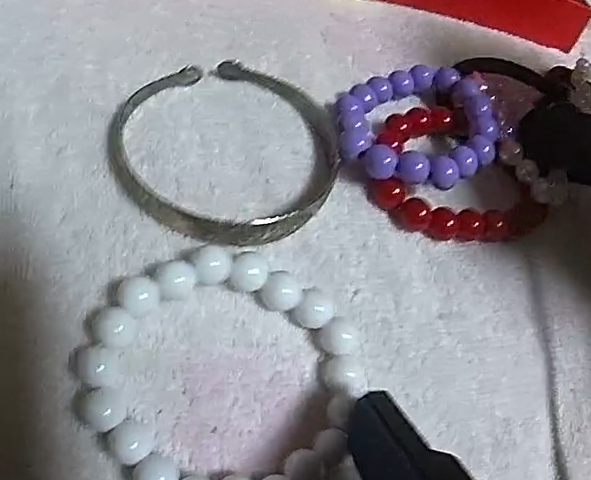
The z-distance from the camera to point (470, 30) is 23.0 cm.
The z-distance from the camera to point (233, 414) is 11.5 cm.
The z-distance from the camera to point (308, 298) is 13.2 cm.
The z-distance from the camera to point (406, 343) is 13.6 cm.
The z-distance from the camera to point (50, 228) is 12.3 cm.
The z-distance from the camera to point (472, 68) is 19.3 cm.
